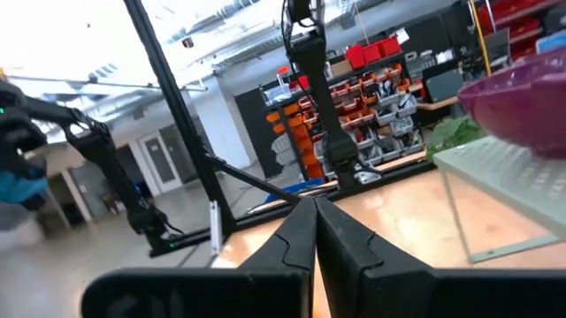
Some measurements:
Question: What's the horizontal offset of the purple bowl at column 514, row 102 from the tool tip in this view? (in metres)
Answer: 0.155 m right.

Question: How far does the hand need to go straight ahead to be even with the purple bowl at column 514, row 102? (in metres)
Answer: 0.111 m.

